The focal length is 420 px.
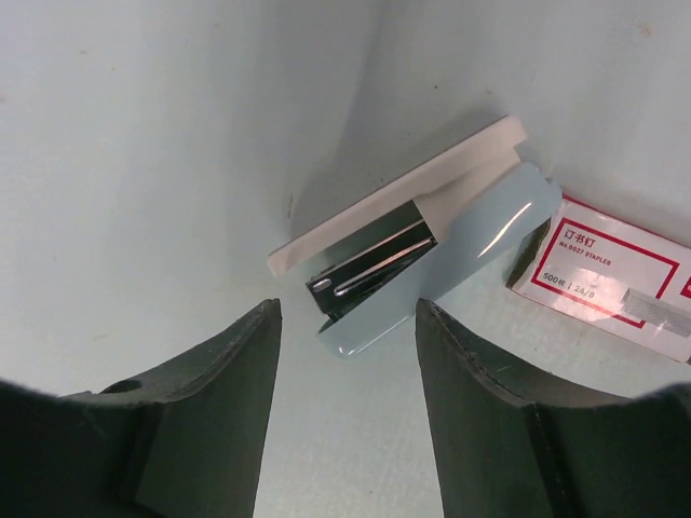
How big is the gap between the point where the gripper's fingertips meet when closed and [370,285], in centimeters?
1.7

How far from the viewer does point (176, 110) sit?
0.604 feet

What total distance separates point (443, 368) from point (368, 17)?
136 mm

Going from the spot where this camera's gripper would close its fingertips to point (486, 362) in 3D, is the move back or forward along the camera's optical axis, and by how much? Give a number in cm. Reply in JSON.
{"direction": "back", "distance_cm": 6.0}

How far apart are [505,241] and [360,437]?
0.113 meters

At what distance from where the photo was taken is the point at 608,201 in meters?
0.158

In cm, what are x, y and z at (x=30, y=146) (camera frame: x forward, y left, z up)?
(20.1, 15.4, 5.6)

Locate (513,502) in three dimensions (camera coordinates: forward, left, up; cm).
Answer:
(6.7, -2.6, -3.8)

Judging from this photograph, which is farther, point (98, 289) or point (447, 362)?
point (98, 289)

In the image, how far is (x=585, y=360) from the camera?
17.0cm

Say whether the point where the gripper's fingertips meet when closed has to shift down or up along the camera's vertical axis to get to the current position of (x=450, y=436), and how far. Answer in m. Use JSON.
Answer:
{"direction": "down", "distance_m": 0.024}

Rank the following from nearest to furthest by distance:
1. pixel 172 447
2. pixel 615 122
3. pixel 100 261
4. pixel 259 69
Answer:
1. pixel 172 447
2. pixel 615 122
3. pixel 259 69
4. pixel 100 261

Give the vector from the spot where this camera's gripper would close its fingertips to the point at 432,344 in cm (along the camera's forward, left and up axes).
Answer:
(-3.2, -2.4, -0.6)

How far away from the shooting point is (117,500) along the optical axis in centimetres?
5.3

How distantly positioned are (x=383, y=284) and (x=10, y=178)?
19.4 centimetres

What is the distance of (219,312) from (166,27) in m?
0.126

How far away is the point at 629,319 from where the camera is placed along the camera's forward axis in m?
0.158

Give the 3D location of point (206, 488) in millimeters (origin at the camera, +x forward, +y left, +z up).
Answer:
(75, 26, -41)

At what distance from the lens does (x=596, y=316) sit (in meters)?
0.161

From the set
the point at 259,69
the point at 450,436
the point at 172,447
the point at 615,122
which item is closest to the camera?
the point at 172,447

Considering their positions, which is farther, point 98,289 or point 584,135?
point 98,289

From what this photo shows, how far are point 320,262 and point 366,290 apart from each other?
31 millimetres

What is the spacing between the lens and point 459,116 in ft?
0.534

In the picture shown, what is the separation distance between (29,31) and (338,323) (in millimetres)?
193

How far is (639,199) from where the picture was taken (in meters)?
0.156

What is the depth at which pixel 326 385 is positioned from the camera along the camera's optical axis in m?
0.194

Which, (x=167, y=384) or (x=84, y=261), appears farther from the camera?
(x=84, y=261)
